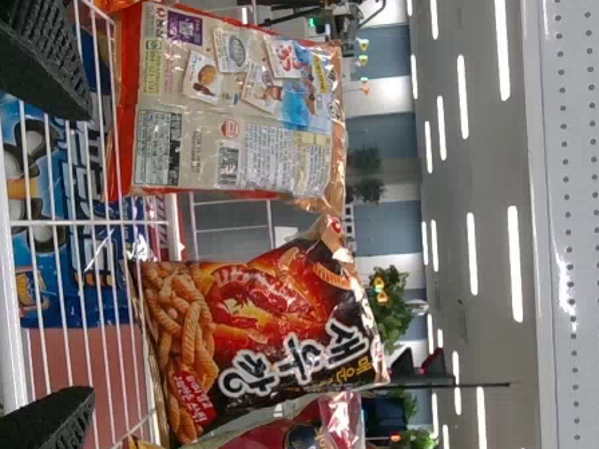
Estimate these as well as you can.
Can you tell if the surface at [368, 169] is closer to the camera than the surface at [246, 448]?
A) No
B) Yes
A)

Can you tell if the surface at [413, 226] is closer to the camera than the surface at [197, 364]?
A) No
B) Yes
A)

Can you tell if the surface at [206, 155] is closer to the camera than the surface at [68, 68]?
A) No
B) Yes
A)

How much distance separates the camera from the surface at [94, 11]?
A) 192 cm
B) 89 cm
C) 41 cm
D) 417 cm
C)

Let me check the distance from the surface at [368, 169] to the surface at [197, 364].
A) 460 cm
B) 853 cm
B)

Could you work out the distance between the surface at [413, 226] and the surface at [246, 448]?
A) 196 cm
B) 405 cm
C) 839 cm
D) 1738 cm
C)

